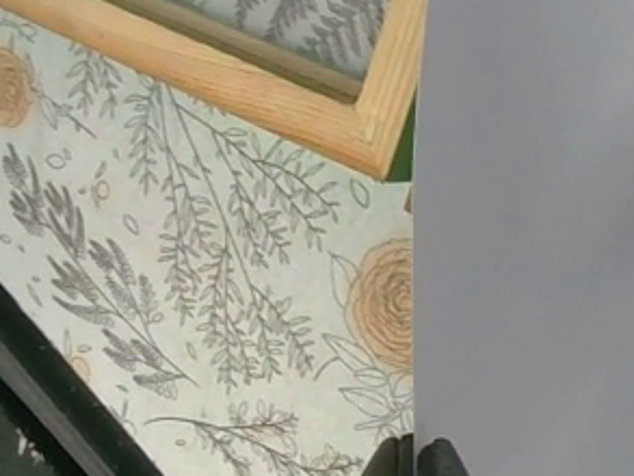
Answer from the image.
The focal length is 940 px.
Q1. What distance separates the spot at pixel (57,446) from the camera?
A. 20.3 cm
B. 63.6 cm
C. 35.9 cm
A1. C

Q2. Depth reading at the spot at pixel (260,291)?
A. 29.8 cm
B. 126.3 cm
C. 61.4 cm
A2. A

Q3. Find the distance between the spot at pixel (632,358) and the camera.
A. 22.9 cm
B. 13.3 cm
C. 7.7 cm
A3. A

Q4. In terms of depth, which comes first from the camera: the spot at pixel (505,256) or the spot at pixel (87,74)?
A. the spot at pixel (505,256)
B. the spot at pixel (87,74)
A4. A

